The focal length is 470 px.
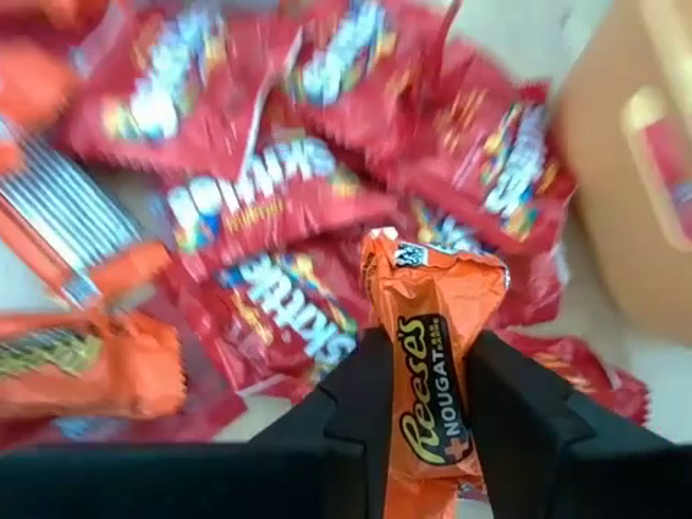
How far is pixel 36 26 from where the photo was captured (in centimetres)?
17.9

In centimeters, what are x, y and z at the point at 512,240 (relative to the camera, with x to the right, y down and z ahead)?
(5.9, -0.7, 16.0)

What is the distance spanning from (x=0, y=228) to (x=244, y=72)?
9.1 centimetres

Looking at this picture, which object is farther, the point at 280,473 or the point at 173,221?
the point at 173,221

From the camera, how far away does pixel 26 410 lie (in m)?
0.14

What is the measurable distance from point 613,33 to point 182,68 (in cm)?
13.8

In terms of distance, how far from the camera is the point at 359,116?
0.545ft

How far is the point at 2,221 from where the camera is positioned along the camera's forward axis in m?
0.15

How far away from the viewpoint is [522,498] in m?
0.07

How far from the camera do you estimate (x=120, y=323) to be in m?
0.16

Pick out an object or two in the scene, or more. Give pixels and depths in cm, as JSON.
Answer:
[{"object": "orange candy packet", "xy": [428, 353], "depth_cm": 9.5}]

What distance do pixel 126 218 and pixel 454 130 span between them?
4.76 inches

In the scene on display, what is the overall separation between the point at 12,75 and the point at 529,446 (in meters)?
0.18

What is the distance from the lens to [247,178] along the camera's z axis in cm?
15.3

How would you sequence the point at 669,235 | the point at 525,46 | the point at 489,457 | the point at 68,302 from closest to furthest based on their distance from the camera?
the point at 489,457
the point at 669,235
the point at 68,302
the point at 525,46

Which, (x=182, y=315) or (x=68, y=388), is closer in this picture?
(x=68, y=388)

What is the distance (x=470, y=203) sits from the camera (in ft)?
0.53

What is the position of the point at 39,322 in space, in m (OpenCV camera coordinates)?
(-0.092, 0.019, 0.148)
